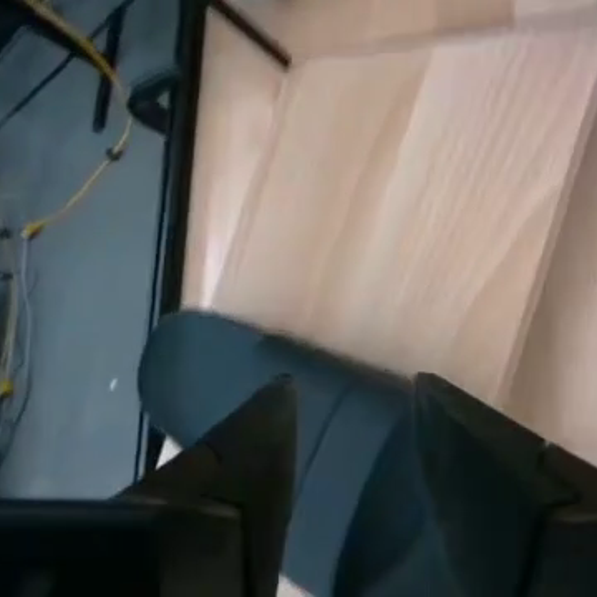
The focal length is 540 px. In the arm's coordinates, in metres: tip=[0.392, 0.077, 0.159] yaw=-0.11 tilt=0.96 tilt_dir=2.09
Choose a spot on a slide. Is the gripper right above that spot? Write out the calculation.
Slide: at (347, 481)
Going straight down, the gripper lands at: (588, 457)
Error right in the picture ≈ -0.059 m
Error up in the picture ≈ -0.012 m
Picture right, in the arm's axes = (cos(yaw), sin(yaw)) = (cos(-0.11), sin(-0.11)) = (0.994, -0.110)
Picture up, in the arm's axes = (-sin(yaw), cos(yaw)) = (0.110, 0.994)
Move = error right × picture right + error up × picture up = -0.059 × (0.994, -0.110) + (-0.012) × (0.110, 0.994) = (-0.060, -0.005) m
Goal = tip + move = (0.392, 0.077) + (-0.060, -0.005) = (0.332, 0.072) m
Distance to move = √((-0.060)² + (-0.005)²) = 0.060 m
Lined up (within 0.02 m)? 0.060 ≥ 0.02, so no
